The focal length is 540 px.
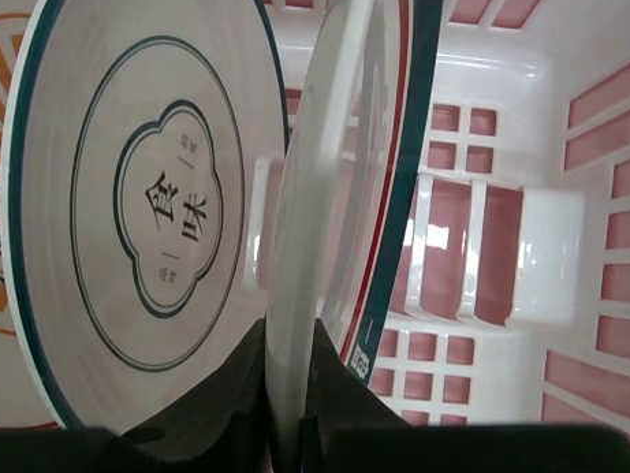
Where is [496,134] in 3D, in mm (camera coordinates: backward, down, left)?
(-285, -53, -95)

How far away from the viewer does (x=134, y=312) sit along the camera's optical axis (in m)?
0.17

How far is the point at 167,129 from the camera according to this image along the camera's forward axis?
185 millimetres

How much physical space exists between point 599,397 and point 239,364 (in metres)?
0.16

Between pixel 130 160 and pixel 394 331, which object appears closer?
pixel 130 160

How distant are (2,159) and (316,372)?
2.85 inches

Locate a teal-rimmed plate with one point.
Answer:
(335,175)

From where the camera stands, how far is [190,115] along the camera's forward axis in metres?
0.20

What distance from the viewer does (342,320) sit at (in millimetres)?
186

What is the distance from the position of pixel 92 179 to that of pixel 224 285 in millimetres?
99

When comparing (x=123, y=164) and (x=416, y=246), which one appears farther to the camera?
(x=416, y=246)

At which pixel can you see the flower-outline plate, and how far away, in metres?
(157, 230), 0.184 metres

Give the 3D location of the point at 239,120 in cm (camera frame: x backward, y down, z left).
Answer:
(-23.7, -5.0, 3.3)

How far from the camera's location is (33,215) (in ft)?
0.36

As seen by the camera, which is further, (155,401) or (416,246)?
(416,246)

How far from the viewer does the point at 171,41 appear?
18.0 cm

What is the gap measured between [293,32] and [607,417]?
0.23 meters

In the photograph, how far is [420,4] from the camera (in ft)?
0.56

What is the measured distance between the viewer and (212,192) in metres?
0.22
